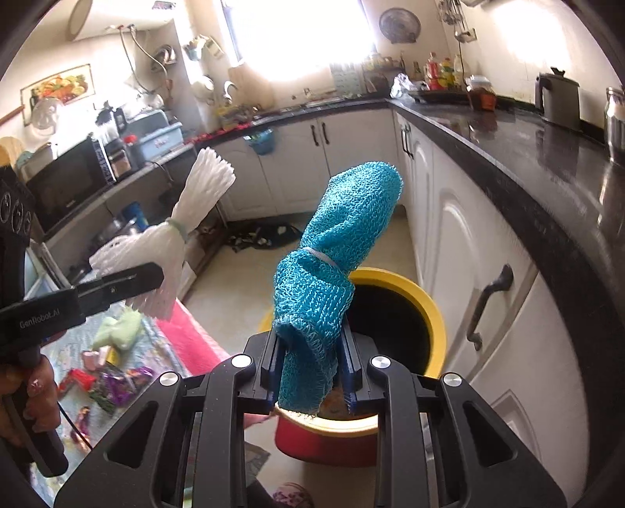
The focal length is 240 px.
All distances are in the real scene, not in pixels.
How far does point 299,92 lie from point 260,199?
0.896 meters

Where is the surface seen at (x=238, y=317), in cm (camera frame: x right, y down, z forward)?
(-34.4, 29.2, 108.5)

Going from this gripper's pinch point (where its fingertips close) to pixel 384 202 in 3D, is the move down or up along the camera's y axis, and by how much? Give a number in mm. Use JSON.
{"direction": "up", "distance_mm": 69}

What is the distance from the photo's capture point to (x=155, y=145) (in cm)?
111.0

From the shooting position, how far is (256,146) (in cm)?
122.4

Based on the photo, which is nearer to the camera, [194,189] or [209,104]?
[194,189]

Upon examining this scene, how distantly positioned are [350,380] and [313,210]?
4.955ft

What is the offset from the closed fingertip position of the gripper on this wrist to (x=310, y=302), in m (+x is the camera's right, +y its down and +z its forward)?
(-0.001, -0.018, -0.032)

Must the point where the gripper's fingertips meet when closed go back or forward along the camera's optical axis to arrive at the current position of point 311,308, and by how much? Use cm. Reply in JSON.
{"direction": "back", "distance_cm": 3.5}

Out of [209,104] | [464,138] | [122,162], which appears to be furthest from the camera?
[209,104]

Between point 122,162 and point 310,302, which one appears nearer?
point 310,302

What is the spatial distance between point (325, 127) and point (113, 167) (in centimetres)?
116.2

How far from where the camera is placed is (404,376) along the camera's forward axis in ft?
0.227

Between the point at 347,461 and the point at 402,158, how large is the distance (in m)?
1.225

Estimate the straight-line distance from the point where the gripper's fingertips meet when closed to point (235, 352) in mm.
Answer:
933

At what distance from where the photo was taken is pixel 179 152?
124.9 centimetres

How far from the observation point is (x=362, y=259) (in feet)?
0.427

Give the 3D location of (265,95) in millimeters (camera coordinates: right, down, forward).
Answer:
(-348, -1259, 1538)

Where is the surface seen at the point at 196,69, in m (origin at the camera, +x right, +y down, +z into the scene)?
(-0.917, -1.509, 1.320)

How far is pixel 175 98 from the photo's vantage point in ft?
4.544

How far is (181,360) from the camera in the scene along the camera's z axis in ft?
0.879

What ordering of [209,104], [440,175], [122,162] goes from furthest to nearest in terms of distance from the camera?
[209,104]
[122,162]
[440,175]

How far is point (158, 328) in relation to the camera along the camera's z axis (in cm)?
33.0

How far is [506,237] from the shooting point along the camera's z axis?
0.524 ft

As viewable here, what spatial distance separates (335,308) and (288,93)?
192.9cm

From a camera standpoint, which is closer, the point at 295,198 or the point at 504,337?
the point at 504,337

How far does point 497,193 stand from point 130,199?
5.829ft
